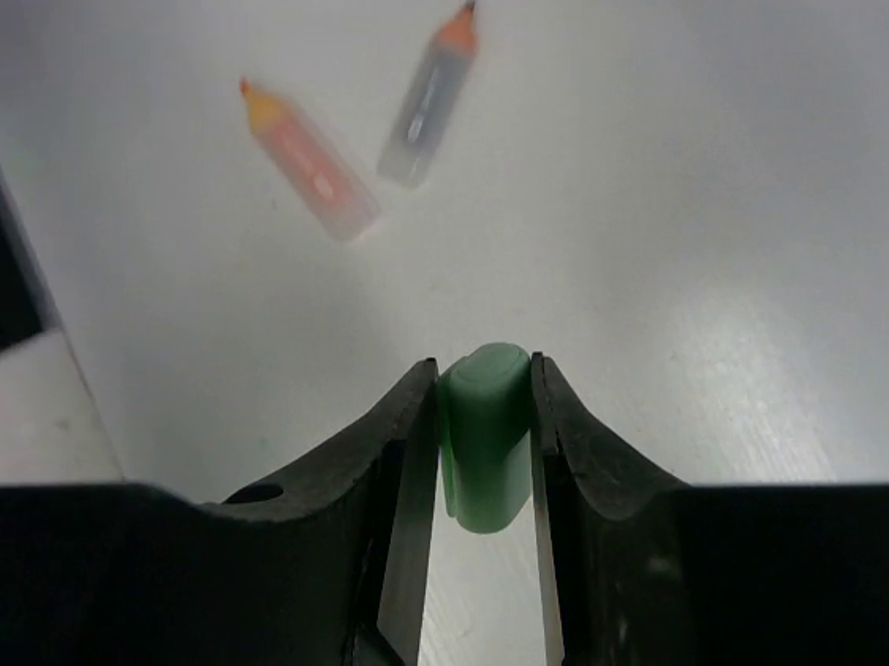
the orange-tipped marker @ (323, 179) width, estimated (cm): 2.6
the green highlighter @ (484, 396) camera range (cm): 12.9
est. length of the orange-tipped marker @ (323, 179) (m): 0.102
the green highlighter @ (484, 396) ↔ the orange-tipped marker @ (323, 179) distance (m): 0.223
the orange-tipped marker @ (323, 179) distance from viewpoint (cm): 31.8
